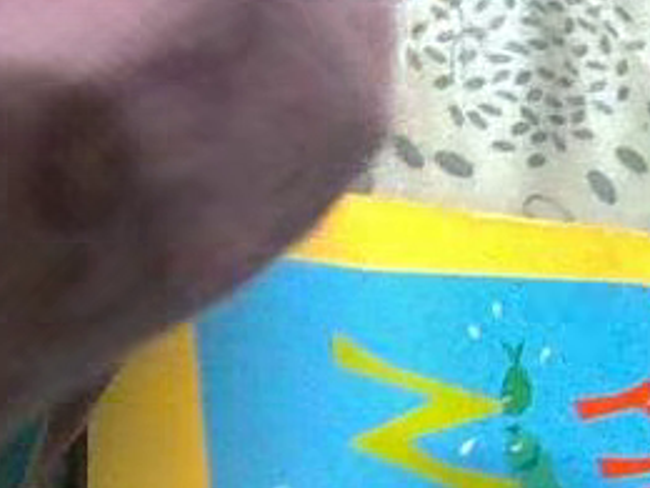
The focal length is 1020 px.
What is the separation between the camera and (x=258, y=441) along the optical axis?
0.13 meters

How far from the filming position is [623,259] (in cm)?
17.5

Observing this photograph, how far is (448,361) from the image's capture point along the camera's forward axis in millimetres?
149

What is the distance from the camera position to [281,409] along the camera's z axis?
0.14 meters

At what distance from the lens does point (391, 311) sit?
149 mm

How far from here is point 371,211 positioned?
156 millimetres

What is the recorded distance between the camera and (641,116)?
20.8cm

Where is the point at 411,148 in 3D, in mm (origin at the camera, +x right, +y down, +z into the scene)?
(15, -17, 179)

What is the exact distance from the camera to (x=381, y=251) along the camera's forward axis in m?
0.15

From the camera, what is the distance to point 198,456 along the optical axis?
12.8cm

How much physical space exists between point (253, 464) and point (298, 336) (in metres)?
0.02

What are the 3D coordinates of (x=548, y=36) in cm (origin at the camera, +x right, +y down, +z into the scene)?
(4.6, -4.3, 20.8)

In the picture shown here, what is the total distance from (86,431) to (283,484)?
0.03 meters

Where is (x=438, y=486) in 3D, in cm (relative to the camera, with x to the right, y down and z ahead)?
(1.5, 3.3, 14.0)
